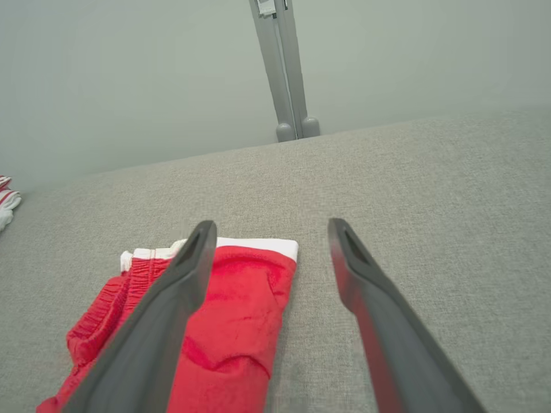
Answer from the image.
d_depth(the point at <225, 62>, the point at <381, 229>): 13 inches
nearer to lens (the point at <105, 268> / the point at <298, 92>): the point at <105, 268>
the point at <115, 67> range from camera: 24 inches
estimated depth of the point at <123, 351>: 2 inches
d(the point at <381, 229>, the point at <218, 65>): 20 inches
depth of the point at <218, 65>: 24 inches
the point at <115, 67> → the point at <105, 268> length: 21 inches
